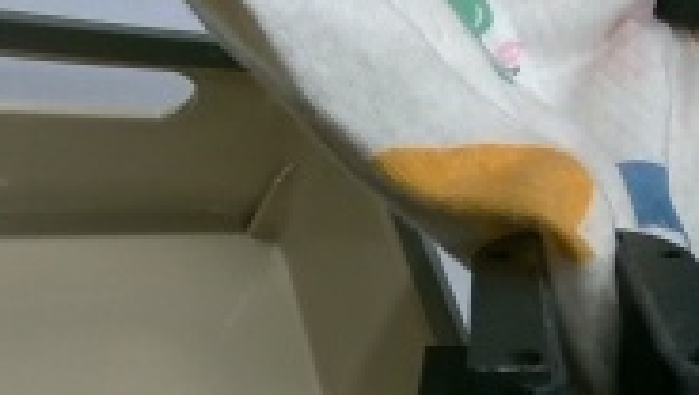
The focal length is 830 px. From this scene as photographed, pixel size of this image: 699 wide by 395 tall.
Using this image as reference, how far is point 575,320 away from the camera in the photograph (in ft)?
0.318

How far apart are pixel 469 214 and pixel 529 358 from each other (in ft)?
0.086

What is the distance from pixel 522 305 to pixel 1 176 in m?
0.249

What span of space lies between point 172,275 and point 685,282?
0.255 meters

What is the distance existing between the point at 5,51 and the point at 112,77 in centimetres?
11.3

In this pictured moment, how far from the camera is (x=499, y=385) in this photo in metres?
0.075

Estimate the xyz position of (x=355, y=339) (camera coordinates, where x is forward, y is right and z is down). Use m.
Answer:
(0.295, 0.003, 0.051)

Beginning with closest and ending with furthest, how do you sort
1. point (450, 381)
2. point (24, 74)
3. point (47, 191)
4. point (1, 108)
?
point (450, 381), point (1, 108), point (47, 191), point (24, 74)

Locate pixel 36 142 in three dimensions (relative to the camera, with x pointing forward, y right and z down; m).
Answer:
(0.293, -0.100, -0.017)

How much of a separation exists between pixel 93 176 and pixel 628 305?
250 millimetres

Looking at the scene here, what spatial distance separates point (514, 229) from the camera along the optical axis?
106 mm

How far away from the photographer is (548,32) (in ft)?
0.546

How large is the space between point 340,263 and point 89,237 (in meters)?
0.091

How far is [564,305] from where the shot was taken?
0.321ft

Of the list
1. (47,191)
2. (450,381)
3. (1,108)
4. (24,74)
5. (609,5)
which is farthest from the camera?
(24,74)

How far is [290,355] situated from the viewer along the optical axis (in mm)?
319

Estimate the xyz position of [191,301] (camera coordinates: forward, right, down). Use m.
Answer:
(0.318, -0.056, 0.039)

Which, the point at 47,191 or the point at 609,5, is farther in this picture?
the point at 47,191

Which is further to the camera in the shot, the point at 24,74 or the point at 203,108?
the point at 24,74

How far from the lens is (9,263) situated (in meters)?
0.304

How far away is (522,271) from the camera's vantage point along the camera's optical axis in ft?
0.313

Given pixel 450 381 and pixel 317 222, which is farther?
pixel 317 222

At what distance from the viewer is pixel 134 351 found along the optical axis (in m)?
0.297
